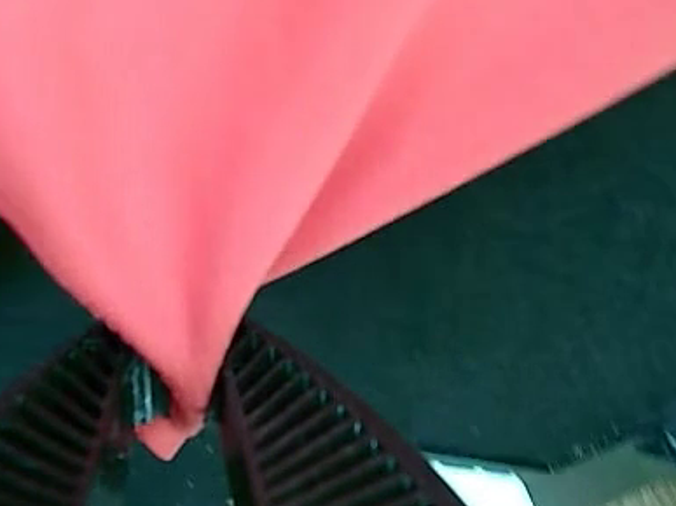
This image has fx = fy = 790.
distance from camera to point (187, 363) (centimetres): 12.0
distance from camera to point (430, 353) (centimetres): 18.5
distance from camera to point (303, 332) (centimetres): 17.3
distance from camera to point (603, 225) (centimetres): 16.6
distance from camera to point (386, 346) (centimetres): 18.1
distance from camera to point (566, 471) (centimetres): 23.0
